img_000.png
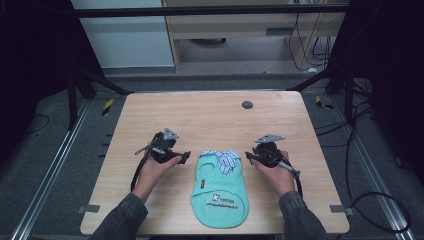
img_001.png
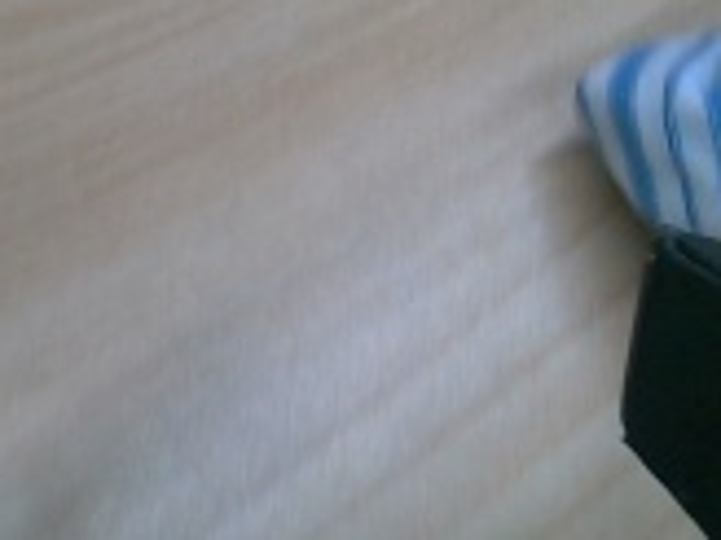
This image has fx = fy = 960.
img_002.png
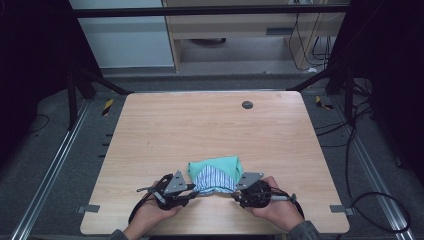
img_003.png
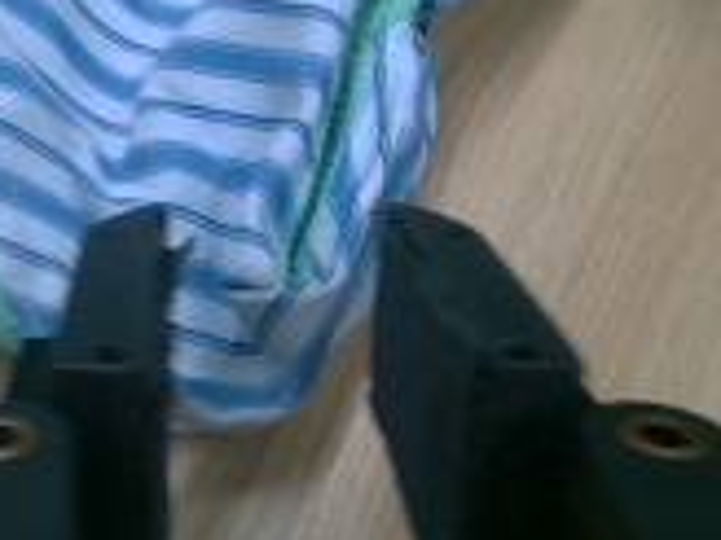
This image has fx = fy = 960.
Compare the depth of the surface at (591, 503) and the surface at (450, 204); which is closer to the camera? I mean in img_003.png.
the surface at (591, 503)
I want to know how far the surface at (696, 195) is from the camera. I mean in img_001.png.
around 15.7 cm
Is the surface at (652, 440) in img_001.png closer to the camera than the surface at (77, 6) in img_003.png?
yep
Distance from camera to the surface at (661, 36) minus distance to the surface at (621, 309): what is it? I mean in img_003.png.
around 2.6 cm
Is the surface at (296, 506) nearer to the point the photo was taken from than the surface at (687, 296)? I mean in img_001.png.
nope
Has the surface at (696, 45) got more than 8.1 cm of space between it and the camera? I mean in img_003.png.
yep
